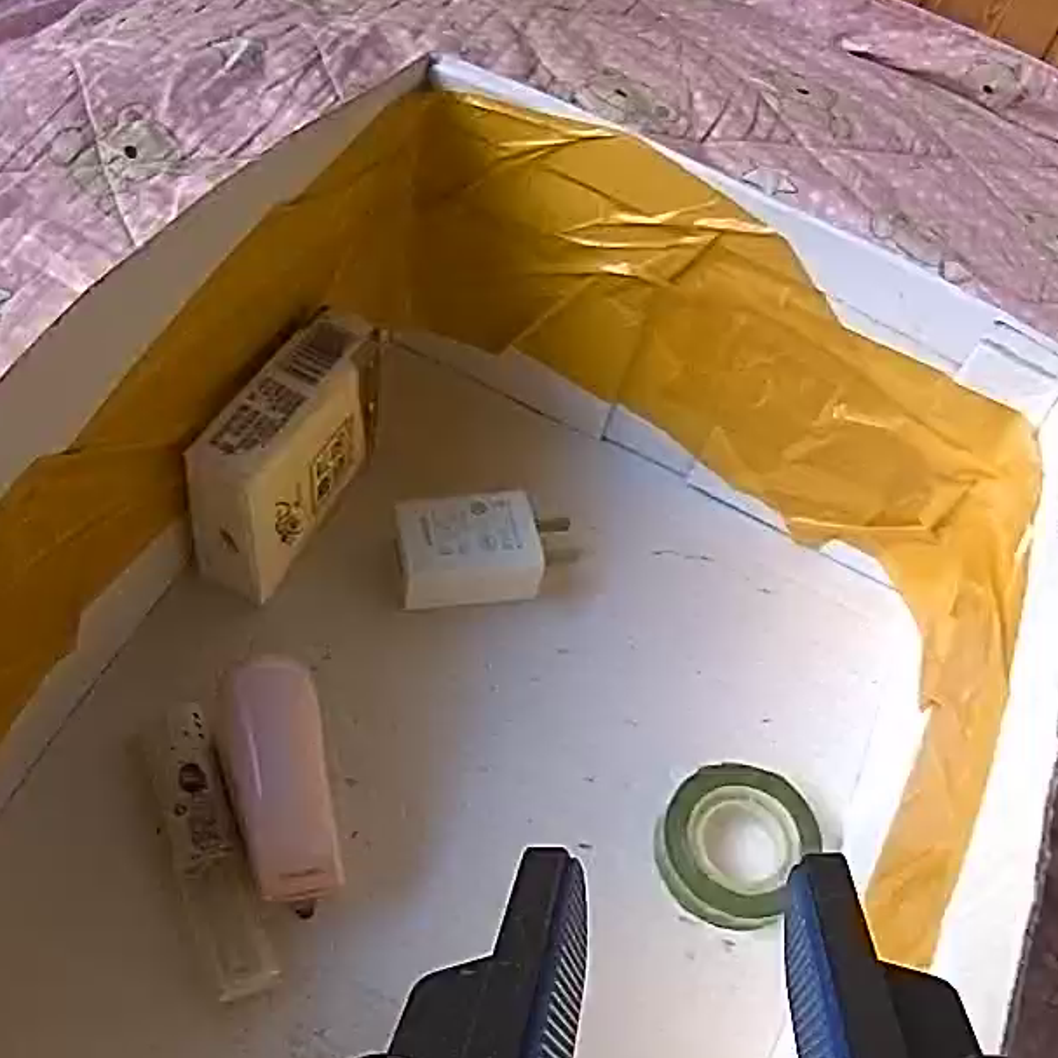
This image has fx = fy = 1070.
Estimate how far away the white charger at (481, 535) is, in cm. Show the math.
Real size ≈ 3.4 cm
Endpoints: (477, 494), (489, 605)
Apparent size = √((489 − 477)² + (605 − 494)²) = 112 px
Distance = focal length × real size / apparent size = 1070 × 3.4 / 112 = 32.5 cm
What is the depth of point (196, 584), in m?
0.30
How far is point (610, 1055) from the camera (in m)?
0.26
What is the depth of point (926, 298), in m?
0.30
